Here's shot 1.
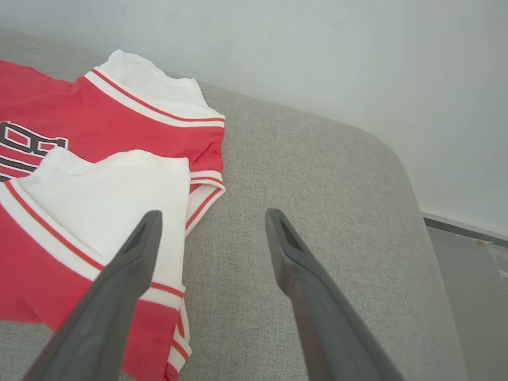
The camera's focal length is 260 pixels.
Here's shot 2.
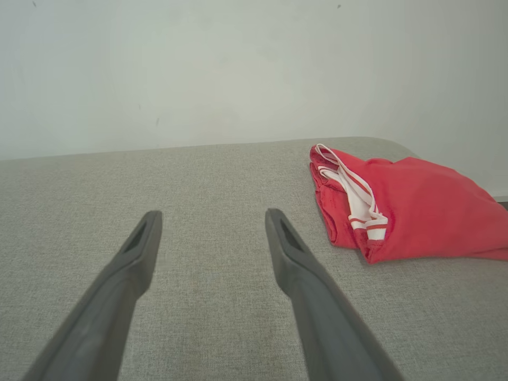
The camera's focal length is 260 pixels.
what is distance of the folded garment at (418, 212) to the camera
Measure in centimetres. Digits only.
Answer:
26.4
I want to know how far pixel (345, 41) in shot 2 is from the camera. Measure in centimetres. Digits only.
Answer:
55.3
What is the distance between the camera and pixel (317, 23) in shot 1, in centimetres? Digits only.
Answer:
42.6
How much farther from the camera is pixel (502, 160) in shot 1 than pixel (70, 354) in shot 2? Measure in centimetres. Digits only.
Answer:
57.2
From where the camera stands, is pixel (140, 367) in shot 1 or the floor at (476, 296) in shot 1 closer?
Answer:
pixel (140, 367) in shot 1
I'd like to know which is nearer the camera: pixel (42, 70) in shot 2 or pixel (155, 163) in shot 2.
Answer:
pixel (155, 163) in shot 2
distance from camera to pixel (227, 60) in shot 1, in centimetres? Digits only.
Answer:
46.9
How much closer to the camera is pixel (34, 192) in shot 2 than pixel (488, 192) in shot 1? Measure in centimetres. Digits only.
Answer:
38.5
